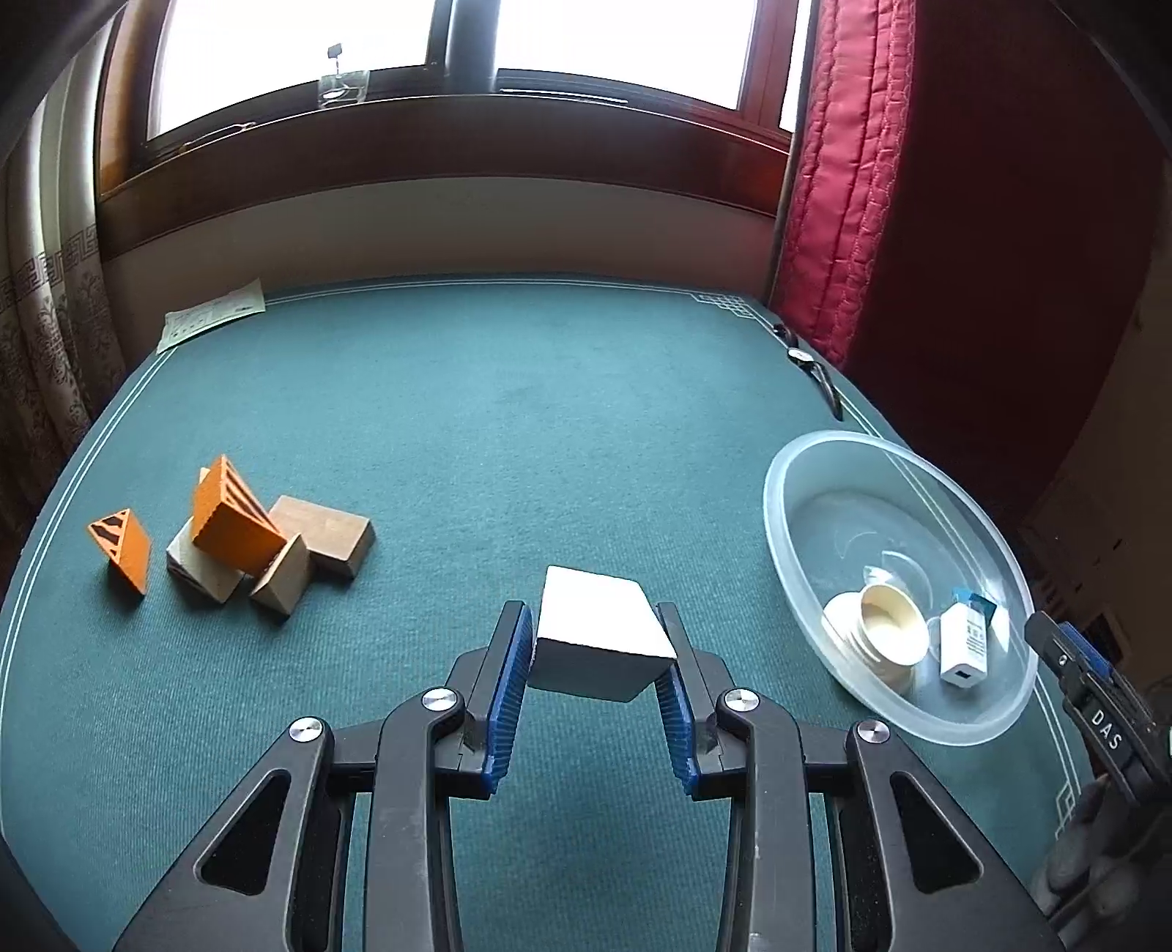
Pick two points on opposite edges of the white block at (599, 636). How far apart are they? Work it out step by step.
True span ≈ 3.1 cm
Opposite edges: (537, 626), (672, 648)
Span in the image = √((672 − 537)² + (648 − 626)²) = 137 px
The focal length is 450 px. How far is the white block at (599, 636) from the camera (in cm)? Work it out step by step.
Distance = focal length × true span / span in the image = 450 × 3.1 / 137 = 10.2 cm
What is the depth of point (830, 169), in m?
0.374
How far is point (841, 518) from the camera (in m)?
0.271
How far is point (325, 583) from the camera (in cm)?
19.0
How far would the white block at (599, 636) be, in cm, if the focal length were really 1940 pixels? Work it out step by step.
Distance = focal length × true span / span in the image = 1940 × 3.1 / 137 = 43.9 cm
